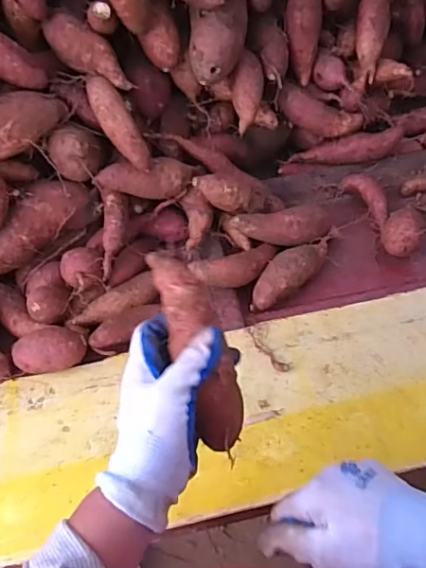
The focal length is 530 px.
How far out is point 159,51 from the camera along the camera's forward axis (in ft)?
2.234

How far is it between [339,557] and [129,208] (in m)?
0.488

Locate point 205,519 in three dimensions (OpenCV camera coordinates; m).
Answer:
(-0.007, 0.234, 0.517)

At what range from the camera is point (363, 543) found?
0.332m

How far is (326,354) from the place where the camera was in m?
0.616

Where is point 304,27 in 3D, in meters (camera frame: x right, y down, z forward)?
(0.125, -0.345, 0.735)

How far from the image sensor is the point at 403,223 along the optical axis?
0.703 meters

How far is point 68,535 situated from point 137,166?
446 mm

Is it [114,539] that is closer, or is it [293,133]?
[114,539]

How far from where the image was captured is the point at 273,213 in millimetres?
705

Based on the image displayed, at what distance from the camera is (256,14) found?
2.339 feet

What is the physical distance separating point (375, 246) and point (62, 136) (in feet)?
1.419

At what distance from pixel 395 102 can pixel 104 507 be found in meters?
0.794

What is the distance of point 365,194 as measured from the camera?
765mm

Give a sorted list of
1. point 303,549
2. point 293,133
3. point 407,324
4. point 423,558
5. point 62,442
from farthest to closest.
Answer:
point 293,133
point 407,324
point 62,442
point 303,549
point 423,558

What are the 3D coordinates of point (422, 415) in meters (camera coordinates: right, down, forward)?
(0.227, 0.143, 0.562)

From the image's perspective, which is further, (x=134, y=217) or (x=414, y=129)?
(x=414, y=129)

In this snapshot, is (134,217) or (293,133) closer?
(134,217)

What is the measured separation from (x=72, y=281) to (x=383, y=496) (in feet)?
1.422

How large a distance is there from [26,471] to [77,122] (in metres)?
0.422

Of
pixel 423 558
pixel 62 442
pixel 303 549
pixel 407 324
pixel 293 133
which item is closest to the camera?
pixel 423 558

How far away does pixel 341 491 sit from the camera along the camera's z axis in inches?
13.96

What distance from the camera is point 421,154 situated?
2.726ft
